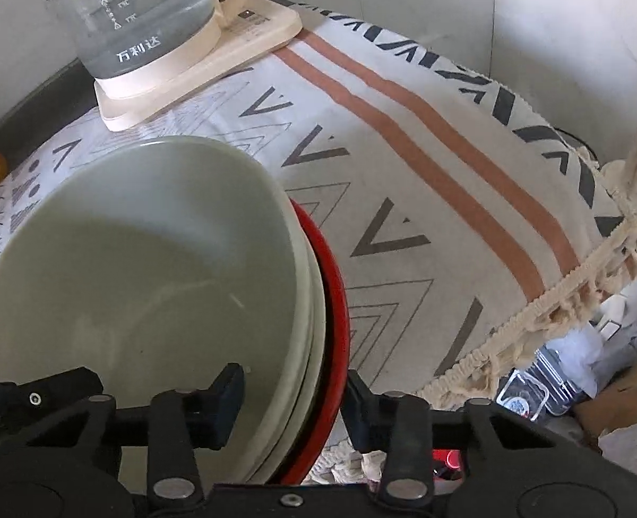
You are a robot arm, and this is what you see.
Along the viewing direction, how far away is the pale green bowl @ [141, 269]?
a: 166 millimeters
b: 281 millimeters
a
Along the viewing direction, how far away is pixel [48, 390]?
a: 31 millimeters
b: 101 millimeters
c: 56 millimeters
b
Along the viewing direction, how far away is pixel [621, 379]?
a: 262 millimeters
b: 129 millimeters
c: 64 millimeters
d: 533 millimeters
d
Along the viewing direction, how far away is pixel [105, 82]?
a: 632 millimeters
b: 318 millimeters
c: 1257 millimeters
b
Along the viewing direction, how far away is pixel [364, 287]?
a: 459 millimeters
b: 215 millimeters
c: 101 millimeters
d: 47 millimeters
b
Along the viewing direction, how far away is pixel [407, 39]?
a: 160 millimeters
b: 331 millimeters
b
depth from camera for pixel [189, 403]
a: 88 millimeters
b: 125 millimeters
a
